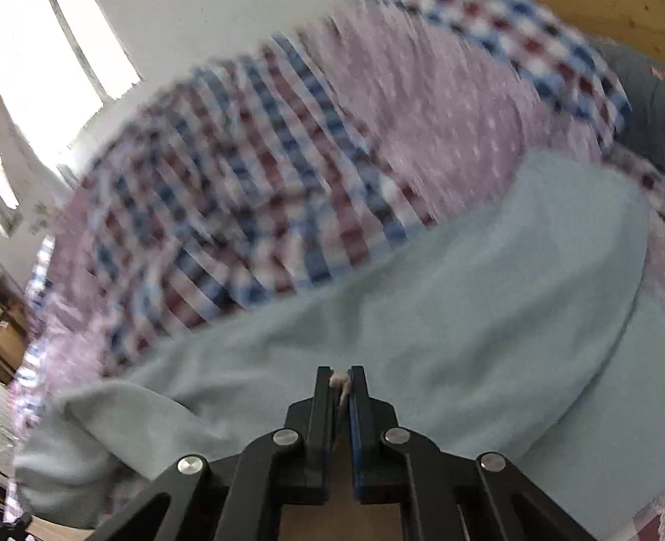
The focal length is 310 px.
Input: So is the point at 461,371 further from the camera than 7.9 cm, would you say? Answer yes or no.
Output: Yes.
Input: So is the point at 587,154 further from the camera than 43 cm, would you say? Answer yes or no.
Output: No.
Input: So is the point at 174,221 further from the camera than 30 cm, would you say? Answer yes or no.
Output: Yes.
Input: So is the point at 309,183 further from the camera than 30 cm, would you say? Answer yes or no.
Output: Yes.
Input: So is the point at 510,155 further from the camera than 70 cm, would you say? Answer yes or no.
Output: No.
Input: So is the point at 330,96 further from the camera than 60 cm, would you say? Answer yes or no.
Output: No.
